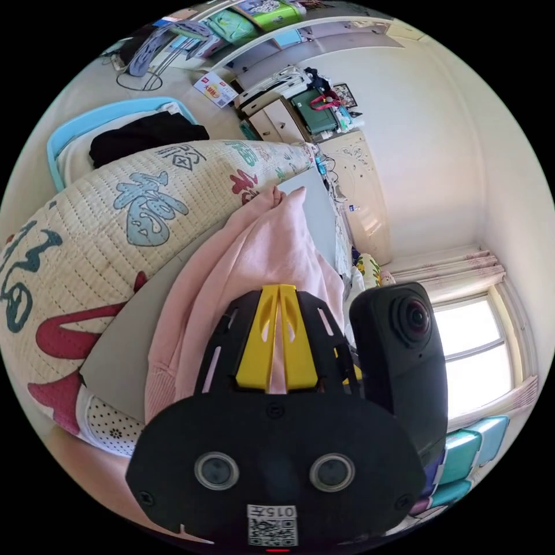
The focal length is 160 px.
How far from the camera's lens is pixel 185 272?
134mm

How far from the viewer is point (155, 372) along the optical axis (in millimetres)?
92

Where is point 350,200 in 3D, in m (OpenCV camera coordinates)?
(0.950, -1.094, 1.898)

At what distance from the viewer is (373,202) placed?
72.47 inches

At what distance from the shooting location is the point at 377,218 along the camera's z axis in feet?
6.536

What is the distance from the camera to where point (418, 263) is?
1952 millimetres

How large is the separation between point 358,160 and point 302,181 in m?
1.602

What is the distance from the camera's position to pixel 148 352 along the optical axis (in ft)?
0.324

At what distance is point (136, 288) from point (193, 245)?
0.075 m

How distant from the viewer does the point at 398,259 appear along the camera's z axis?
2331mm

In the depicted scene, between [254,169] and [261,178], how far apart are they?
3.2cm

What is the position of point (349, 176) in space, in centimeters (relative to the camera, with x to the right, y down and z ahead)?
(88.6, -132.7, 168.3)

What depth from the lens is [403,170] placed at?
141.3 cm

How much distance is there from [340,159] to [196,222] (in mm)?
2144

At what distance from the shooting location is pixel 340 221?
5.512 feet

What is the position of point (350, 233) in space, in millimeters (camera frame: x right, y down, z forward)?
(1050, -722, 2213)

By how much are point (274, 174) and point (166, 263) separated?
0.445m

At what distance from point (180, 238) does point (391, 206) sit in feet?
8.387

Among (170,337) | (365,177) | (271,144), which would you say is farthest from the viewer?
(365,177)

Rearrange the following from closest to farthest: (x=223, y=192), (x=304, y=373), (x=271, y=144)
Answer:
(x=304, y=373)
(x=223, y=192)
(x=271, y=144)

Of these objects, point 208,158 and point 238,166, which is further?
point 238,166

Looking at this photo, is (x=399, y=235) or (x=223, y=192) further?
(x=399, y=235)

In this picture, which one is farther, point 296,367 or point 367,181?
point 367,181
